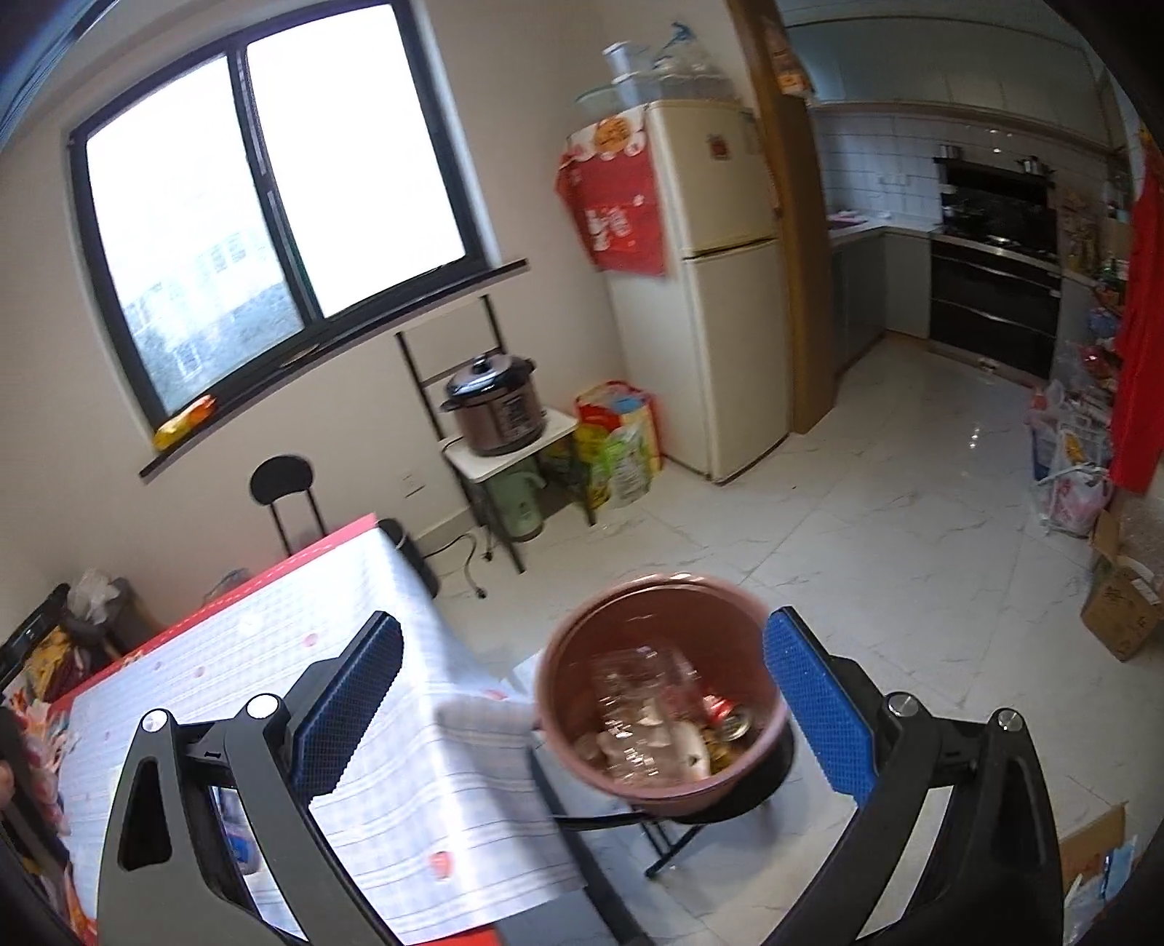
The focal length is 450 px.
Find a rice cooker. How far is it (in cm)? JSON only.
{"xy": [495, 405], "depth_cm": 124.2}
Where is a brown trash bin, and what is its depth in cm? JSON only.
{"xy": [709, 618], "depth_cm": 48.0}
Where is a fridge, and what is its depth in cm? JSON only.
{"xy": [705, 330], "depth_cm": 129.0}
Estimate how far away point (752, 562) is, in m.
1.324
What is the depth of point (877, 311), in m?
2.190
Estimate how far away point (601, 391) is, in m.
1.866
